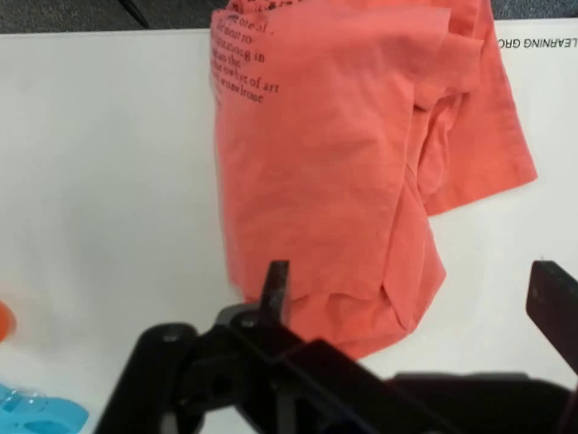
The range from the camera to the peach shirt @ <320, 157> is 35 cm.
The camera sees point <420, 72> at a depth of 32 cm.
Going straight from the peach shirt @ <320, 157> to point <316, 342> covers 26 cm.
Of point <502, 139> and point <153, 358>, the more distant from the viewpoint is point <502, 139>.
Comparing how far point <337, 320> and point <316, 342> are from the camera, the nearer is point <316, 342>.
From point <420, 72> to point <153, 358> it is 29 cm.
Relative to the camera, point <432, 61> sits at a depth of 32 cm.
